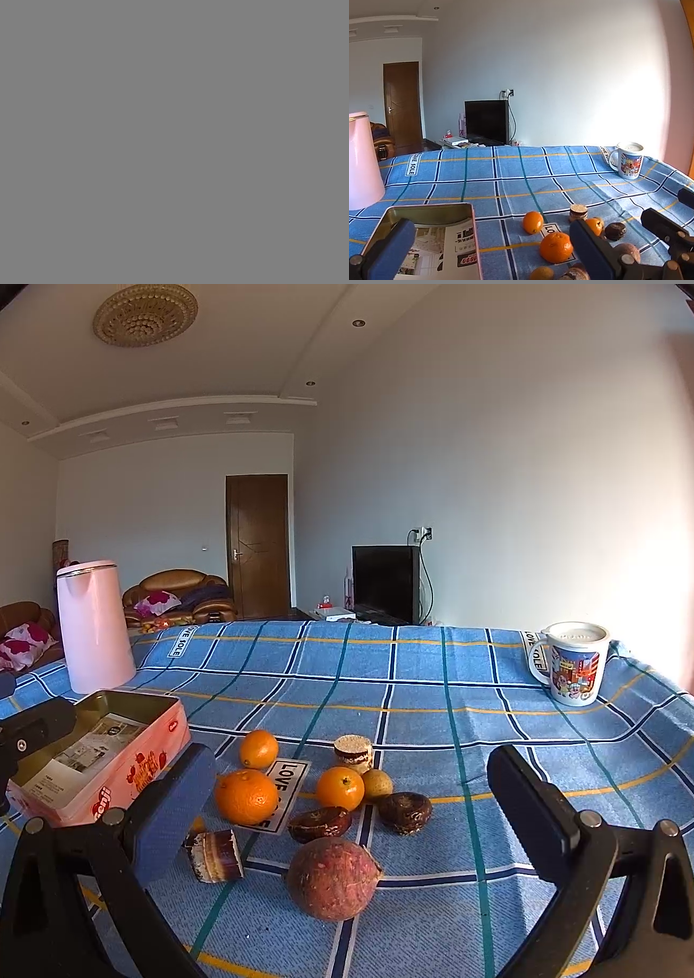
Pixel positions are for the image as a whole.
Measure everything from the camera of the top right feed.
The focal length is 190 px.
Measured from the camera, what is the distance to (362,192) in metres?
0.283

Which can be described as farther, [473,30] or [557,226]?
[473,30]

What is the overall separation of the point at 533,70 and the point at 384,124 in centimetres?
351.6

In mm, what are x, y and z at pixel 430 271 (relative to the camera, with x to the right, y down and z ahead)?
(-113, 167, 173)

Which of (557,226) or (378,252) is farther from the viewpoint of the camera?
(557,226)

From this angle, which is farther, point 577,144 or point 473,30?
point 473,30

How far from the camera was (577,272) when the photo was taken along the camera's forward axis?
0.530ft

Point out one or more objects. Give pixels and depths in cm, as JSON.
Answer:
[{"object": "printed mug", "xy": [629, 164], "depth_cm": 49.4}, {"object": "open pink tin box", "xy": [435, 263], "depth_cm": 18.9}, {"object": "small yellow fruit", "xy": [541, 275], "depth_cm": 17.1}, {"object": "pink kettle", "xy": [352, 161], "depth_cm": 26.7}]

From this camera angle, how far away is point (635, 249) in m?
0.176

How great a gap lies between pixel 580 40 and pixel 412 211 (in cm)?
152.4

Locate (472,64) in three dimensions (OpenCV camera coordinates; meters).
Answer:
(-0.629, -1.043, 2.321)

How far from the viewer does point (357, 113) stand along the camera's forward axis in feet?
0.904

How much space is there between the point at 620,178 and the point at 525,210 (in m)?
0.349

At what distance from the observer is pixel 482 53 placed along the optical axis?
6.979 ft

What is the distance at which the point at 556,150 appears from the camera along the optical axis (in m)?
0.579

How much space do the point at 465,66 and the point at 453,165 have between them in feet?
7.665

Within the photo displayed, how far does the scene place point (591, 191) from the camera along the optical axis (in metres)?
0.421

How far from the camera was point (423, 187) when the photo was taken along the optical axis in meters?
0.402
